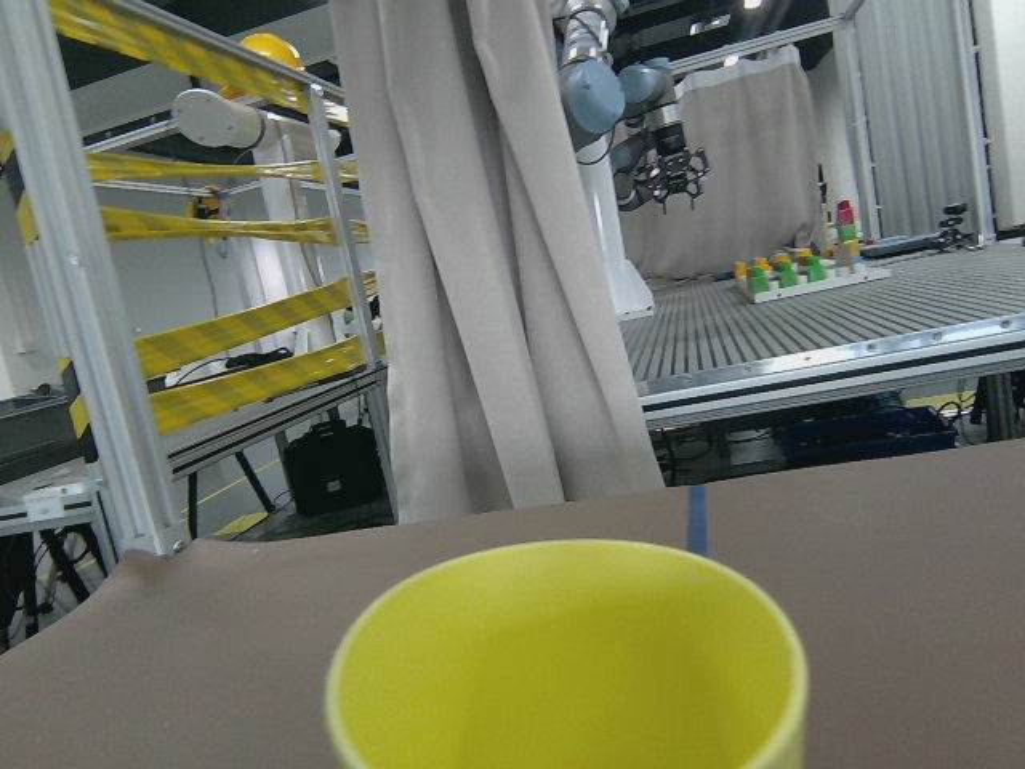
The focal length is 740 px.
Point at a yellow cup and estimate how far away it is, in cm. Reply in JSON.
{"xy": [692, 652], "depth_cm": 14.4}
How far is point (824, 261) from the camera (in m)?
2.090
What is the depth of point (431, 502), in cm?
109.4
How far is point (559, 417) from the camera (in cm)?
102.0
